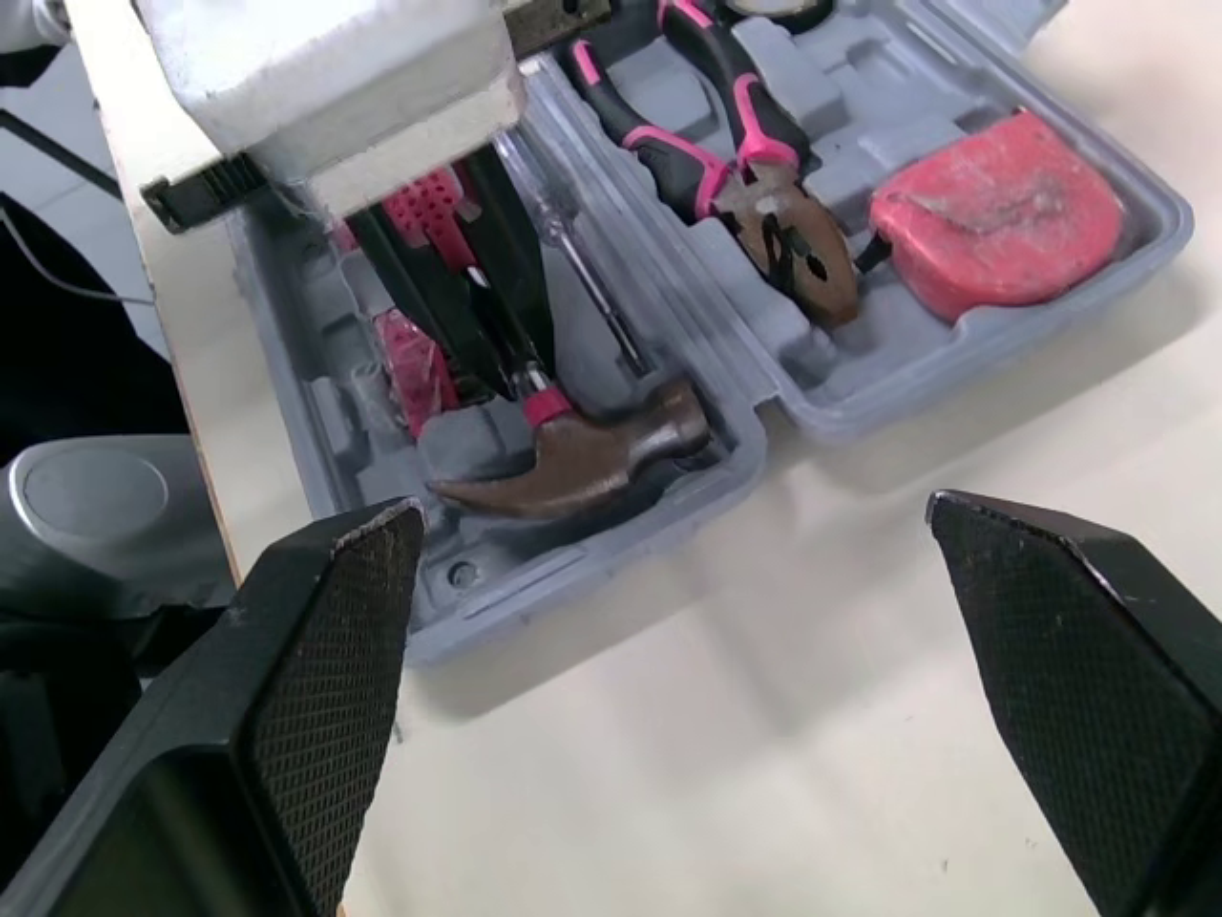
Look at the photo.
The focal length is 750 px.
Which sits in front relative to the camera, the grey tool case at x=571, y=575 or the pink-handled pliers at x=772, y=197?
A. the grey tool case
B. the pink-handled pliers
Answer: A. the grey tool case
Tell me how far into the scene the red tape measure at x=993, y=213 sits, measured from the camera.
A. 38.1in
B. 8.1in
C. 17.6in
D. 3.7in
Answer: B. 8.1in
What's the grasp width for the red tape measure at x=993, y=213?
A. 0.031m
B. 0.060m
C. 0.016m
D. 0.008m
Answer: B. 0.060m
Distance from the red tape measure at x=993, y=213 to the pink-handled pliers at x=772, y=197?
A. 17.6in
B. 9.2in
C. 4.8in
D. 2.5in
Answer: D. 2.5in
